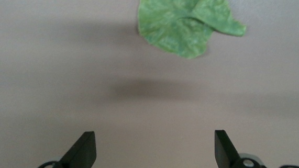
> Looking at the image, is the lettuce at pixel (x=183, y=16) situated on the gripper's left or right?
Right.
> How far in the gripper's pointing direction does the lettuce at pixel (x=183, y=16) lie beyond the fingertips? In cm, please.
12.5 centimetres.
